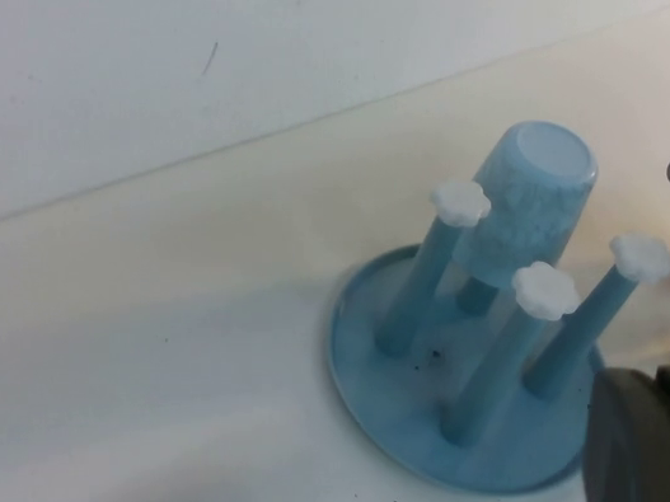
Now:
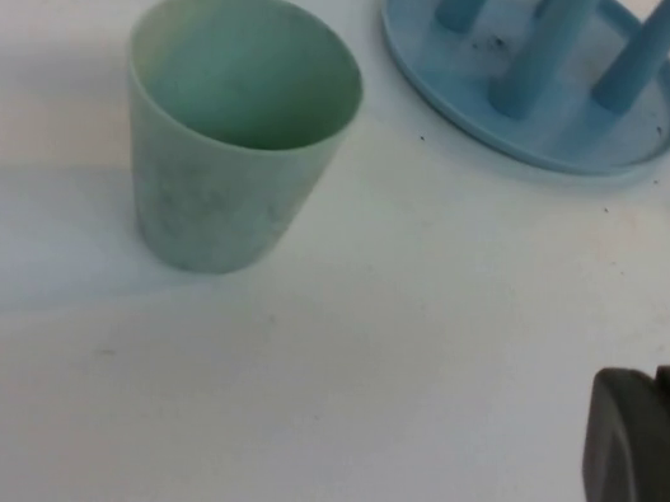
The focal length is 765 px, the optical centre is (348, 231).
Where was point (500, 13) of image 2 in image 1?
[429, 317]
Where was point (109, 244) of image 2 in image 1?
out of view
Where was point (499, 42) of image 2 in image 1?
[435, 354]
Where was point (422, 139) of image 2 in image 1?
[392, 496]
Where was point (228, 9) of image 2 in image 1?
out of view
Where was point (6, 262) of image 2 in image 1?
out of view
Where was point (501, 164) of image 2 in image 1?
[463, 500]
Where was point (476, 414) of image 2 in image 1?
out of view
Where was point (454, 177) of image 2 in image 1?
out of view
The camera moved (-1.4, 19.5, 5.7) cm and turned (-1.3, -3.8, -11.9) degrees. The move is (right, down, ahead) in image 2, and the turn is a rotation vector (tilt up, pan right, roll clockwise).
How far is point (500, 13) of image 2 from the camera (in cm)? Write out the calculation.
Match in image 1: (429, 317)
Lens distortion: small
With the camera's turn undone = (429, 317) rotated by (1.3, 3.8, 11.9) degrees = (462, 320)
Disparity in y = 320 - 13 = 307 px
Pixels from centre = 320 - 231 = 89 px
Depth = (focal length * move down - pixels from centre * move ahead) / disparity = (765 * 19.5 - 89 * 5.7) / 307 = (14917.5 - 507.3) / 307 = 14410.2 / 307 = 46.9 cm
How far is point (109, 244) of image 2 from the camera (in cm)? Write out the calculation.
Match in image 1: out of view, so can't triangulate
Estimated depth ≈ 30.3 cm
